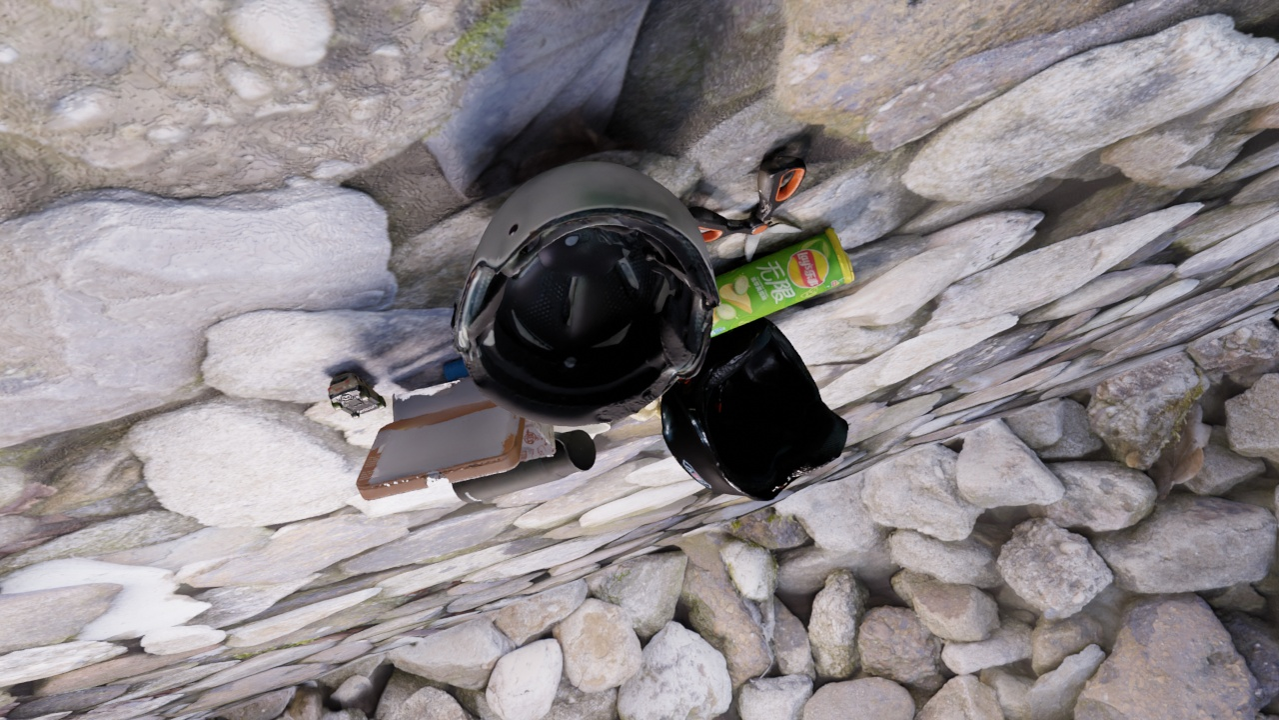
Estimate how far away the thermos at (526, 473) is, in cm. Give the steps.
Edge pixels: (454, 490), (595, 444)
Actual size across the line of sight ~ 21.5 cm
Apparent size = sqrt((595 - 454)**2 + (490 - 444)**2) = 148 px
Focal length ~ 920 px
Distance from the camera = focal length * actual size / apparent size = 920 * 21.5 / 148 = 133.6 cm
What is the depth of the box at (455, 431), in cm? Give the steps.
Edge pixels: (357, 479), (554, 434)
Actual size across the line of sight ~ 23.7 cm
Apparent size = sqrt((554 - 357)**2 + (479 - 434)**2) = 202 px
Distance from the camera = focal length * actual size / apparent size = 920 * 23.7 / 202 = 107.9 cm
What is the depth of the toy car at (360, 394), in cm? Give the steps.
Edge pixels: (329, 397), (383, 397)
Actual size across the line of sight ~ 6.3 cm
Apparent size = 383 - 329 = 54 px
Distance from the camera = focal length * actual size / apparent size = 920 * 6.3 / 54 = 107.3 cm
